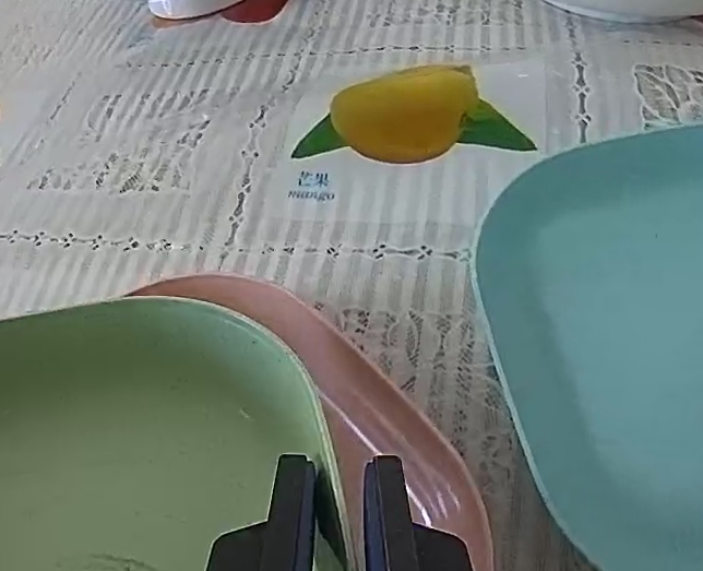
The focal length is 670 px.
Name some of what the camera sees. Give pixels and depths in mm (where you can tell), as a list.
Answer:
- green plate (61, 511): 144 mm
- pink plate (391, 426)

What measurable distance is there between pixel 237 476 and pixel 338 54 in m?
0.212

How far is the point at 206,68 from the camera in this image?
0.303m

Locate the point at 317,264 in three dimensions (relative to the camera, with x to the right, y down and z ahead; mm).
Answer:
(-11, -7, 220)

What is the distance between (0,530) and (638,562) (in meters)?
0.154

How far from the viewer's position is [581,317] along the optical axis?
0.185 metres

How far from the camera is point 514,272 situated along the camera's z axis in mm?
187

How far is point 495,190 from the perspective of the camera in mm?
228

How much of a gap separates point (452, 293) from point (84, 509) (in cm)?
12.2

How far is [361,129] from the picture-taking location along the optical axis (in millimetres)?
247

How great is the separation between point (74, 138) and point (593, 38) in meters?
0.239

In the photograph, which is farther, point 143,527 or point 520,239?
point 520,239

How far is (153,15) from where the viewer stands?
355 mm

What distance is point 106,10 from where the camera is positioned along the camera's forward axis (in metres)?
0.370

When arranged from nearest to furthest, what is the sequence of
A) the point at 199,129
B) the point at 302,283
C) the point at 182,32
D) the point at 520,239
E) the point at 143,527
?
the point at 143,527 → the point at 520,239 → the point at 302,283 → the point at 199,129 → the point at 182,32

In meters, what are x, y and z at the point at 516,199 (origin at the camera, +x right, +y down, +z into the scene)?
(0.048, -0.025, 0.189)

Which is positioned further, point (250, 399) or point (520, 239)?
point (520, 239)

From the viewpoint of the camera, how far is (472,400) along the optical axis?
18.2 centimetres
